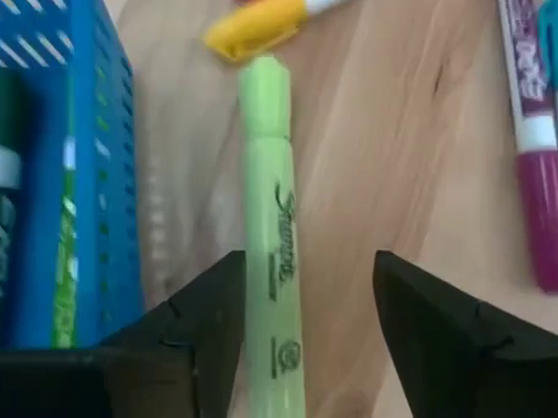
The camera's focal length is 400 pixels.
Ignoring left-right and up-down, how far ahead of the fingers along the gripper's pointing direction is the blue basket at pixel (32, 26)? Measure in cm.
about 3.6 centimetres

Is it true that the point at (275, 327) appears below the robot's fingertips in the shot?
yes

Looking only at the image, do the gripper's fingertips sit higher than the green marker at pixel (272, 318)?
yes

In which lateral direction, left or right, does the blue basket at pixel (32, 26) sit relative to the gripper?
left

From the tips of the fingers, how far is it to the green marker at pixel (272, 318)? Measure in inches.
about 0.9 inches

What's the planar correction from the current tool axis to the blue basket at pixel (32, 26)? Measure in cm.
left by 8.6 centimetres, up by 6.5 centimetres

